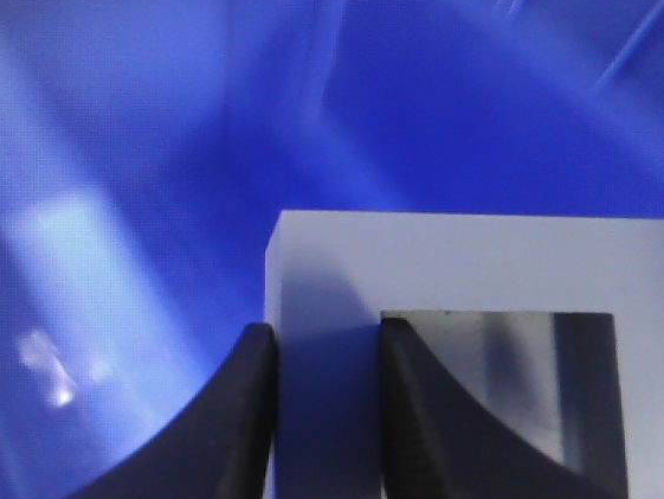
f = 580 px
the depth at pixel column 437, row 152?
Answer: 36.8 centimeters
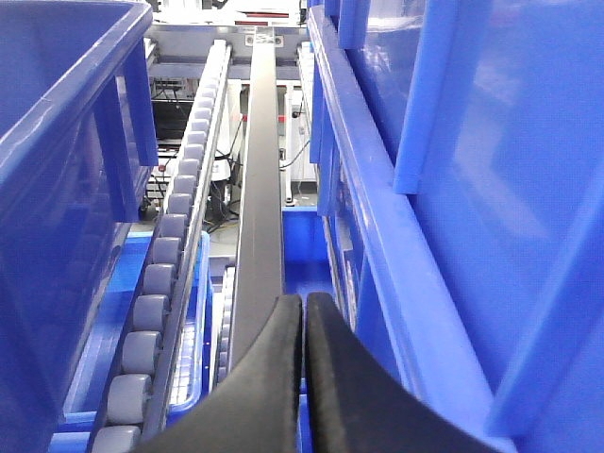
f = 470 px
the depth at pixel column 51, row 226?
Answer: 27.3 centimeters
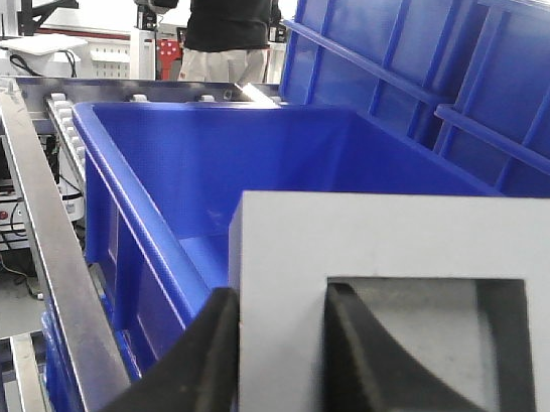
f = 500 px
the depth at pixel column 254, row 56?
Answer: 188.6 centimeters
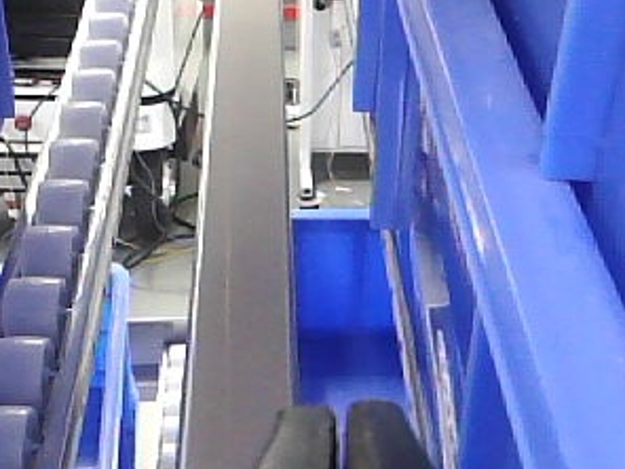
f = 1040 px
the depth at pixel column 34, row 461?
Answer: 37.2 centimeters
